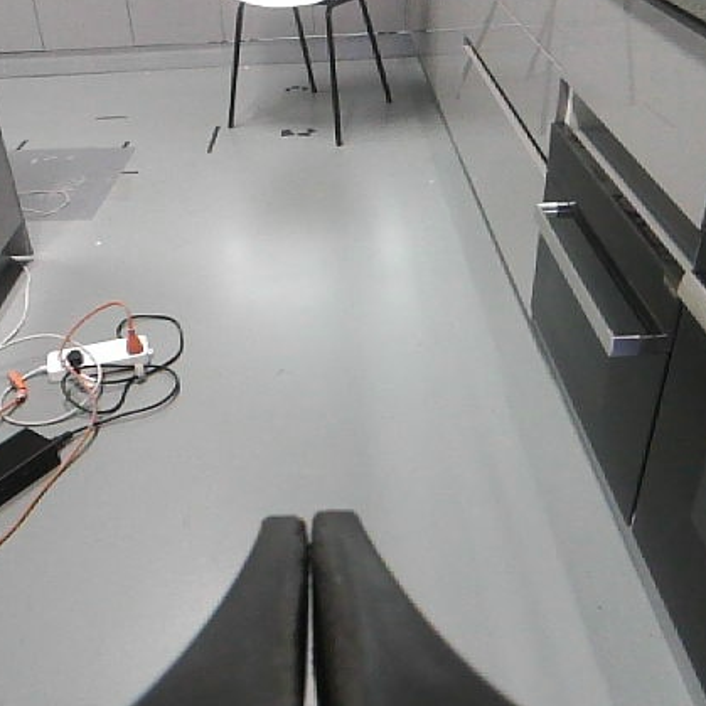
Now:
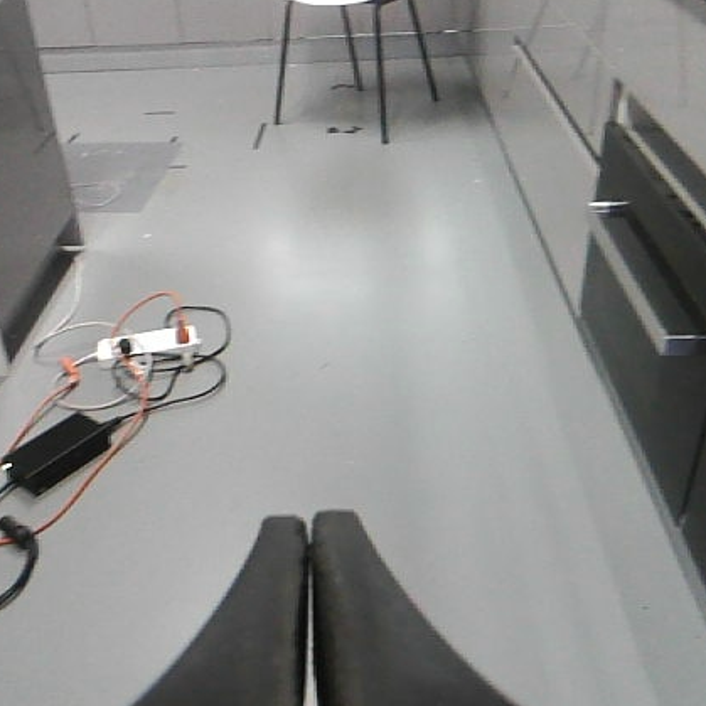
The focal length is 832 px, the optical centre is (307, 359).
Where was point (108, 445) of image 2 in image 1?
[58, 461]
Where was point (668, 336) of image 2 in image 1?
[615, 336]
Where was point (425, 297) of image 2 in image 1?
[380, 300]
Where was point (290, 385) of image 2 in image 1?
[245, 393]
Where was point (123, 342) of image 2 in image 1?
[73, 354]
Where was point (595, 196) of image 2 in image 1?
[544, 196]
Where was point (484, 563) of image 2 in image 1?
[442, 569]
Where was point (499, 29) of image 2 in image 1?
[450, 29]
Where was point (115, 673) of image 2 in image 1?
[65, 698]
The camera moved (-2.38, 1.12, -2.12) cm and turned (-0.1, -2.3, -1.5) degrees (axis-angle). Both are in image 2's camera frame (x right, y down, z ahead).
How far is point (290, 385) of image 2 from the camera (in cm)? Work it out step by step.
Same point in image 1: (245, 393)
Lens distortion: small
Corrected for the turn = (245, 393) rotated by (0.1, 2.3, 1.5) degrees = (278, 390)
Parallax in x = 278 - 290 = -12 px
Pixels from centre = 278 - 307 = -29 px
Depth = (focal length * move right - pixels from centre * move ahead) / parallax = (832 * (-2.38) - (-29) * (-2.12)) / (-12) = (-1980.16 - 61.48) / (-12) = -2041.64 / (-12) = 170.1 cm
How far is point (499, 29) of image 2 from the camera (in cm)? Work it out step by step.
Same point in image 1: (450, 29)
Lens distortion: small
Corrected for the turn = (450, 29) rotated by (0.1, 2.3, 1.5) degrees = (493, 29)
Parallax in x = 493 - 499 = -6 px, too small to triangulate
Depth by eye: about 269.9 cm
